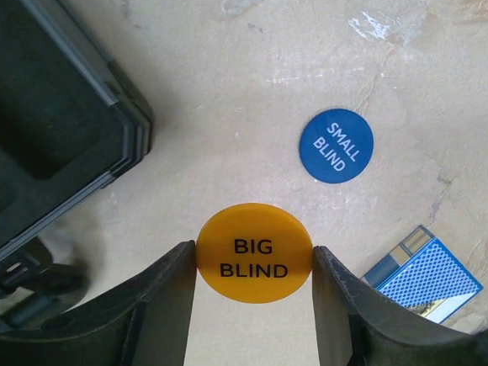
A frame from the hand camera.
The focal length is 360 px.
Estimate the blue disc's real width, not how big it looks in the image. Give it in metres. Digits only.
0.048

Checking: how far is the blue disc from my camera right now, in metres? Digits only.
0.234

